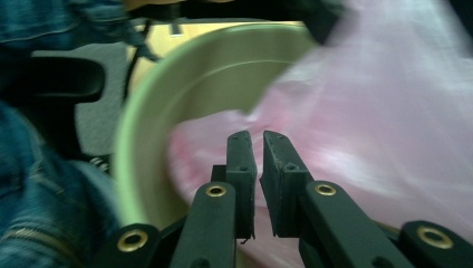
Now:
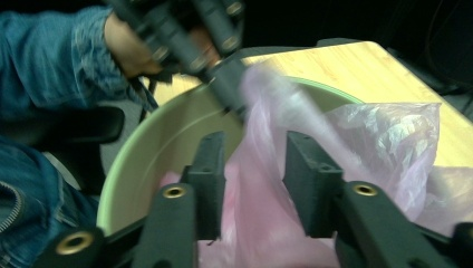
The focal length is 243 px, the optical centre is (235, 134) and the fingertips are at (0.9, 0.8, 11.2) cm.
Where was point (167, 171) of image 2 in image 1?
[184, 120]
